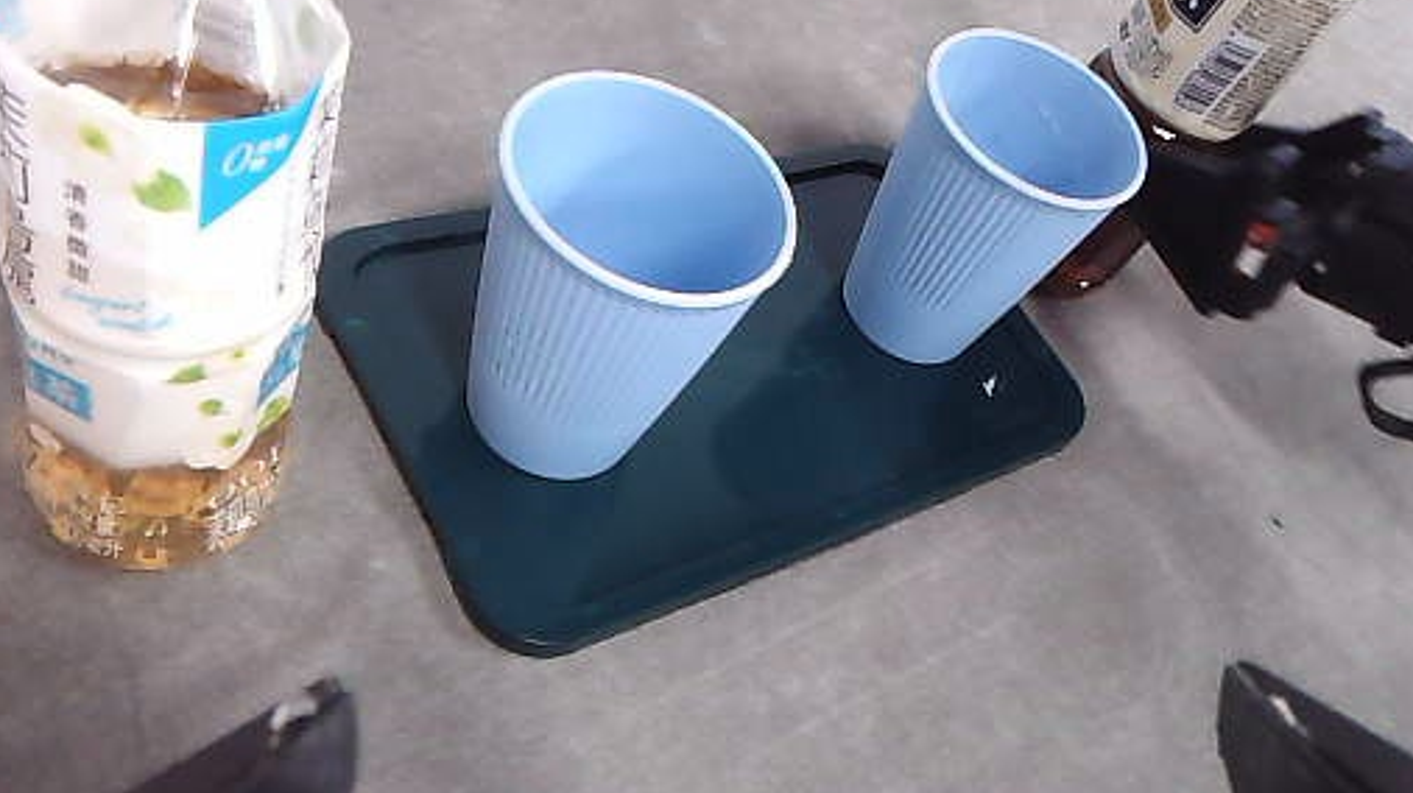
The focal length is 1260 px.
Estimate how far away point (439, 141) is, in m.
0.48
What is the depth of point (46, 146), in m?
0.23
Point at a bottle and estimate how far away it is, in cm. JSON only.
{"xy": [160, 37], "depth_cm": 22.0}
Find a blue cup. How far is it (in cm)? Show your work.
Pixel: (1023, 149)
Opposite edges: (845, 297), (1089, 70)
Apparent size = √((1089 − 845)² + (297 − 70)²) = 333 px
Real size ≈ 12.3 cm
Depth = focal length × real size ÷ apparent size = 1260 × 12.3 ÷ 333 = 46.5 cm
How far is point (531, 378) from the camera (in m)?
0.36
